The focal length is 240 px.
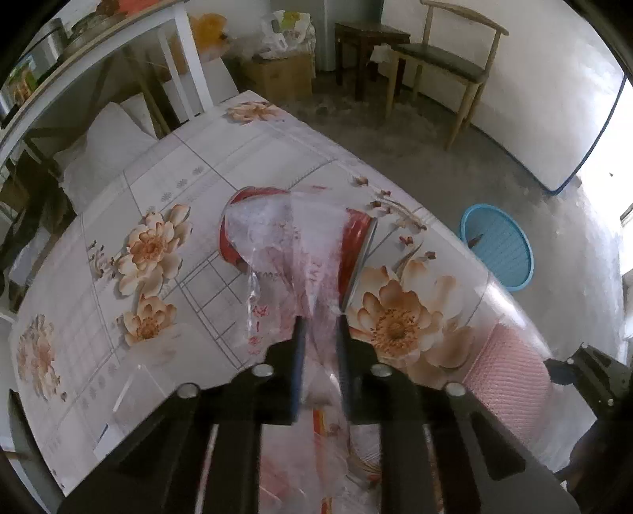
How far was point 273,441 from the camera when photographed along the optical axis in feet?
0.453

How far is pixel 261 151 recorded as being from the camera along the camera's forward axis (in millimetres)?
253

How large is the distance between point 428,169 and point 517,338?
3.114ft

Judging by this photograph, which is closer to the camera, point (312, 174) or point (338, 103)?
point (312, 174)

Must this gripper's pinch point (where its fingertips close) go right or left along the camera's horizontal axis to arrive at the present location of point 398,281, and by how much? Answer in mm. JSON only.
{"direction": "right", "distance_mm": 63}

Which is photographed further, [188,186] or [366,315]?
[188,186]

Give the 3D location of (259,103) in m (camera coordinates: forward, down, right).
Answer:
(0.322, -0.263, -0.093)

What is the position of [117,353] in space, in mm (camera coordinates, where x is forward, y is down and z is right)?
(164, 83, -190)

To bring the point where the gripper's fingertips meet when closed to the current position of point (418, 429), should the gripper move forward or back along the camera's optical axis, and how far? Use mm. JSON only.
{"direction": "back", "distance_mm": 79}

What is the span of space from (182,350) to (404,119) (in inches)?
52.60

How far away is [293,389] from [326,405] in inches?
3.76

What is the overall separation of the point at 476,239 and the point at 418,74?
1058 mm

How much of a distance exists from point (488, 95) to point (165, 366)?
157.9cm

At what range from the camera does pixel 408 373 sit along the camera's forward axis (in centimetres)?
15.4

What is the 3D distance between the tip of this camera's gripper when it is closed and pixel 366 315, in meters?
0.057

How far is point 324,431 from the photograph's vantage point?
141 millimetres

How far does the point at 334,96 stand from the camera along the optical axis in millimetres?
1142

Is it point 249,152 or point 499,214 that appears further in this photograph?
point 499,214

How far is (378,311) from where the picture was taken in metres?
0.175

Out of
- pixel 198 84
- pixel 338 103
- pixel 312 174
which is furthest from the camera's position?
pixel 338 103

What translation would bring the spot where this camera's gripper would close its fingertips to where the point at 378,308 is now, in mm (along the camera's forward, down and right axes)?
(45, -4, 46)

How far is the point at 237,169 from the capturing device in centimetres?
24.4

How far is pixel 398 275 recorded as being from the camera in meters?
0.184

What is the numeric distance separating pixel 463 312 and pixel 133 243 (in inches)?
12.97

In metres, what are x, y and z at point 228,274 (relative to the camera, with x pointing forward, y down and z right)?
(0.193, 0.006, -0.073)

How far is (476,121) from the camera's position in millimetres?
991

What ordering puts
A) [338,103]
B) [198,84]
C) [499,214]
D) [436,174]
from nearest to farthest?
[198,84]
[499,214]
[436,174]
[338,103]
